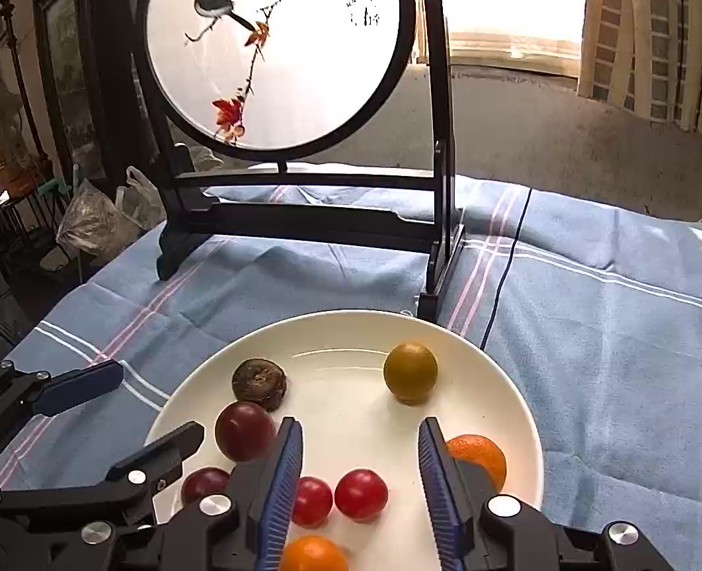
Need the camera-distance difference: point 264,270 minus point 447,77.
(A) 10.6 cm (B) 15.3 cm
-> (B)
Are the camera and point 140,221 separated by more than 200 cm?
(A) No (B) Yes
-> (A)
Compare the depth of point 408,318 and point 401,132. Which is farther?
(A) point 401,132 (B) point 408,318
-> (A)
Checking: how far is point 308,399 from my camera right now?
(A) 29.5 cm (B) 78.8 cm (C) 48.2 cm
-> (A)
